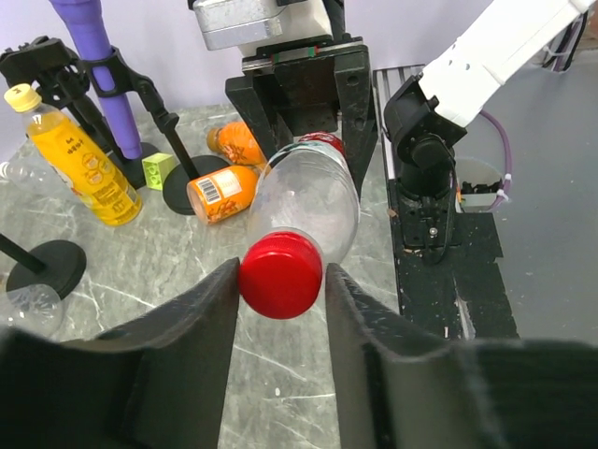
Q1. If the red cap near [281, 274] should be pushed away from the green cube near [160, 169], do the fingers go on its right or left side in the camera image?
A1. left

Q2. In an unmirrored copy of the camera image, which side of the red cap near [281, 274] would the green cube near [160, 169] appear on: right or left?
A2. left

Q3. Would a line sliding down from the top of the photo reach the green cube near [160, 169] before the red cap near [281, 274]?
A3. yes

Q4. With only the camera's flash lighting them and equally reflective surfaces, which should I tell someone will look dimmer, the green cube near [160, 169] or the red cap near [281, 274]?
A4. the green cube

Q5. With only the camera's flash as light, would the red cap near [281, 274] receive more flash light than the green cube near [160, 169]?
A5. yes

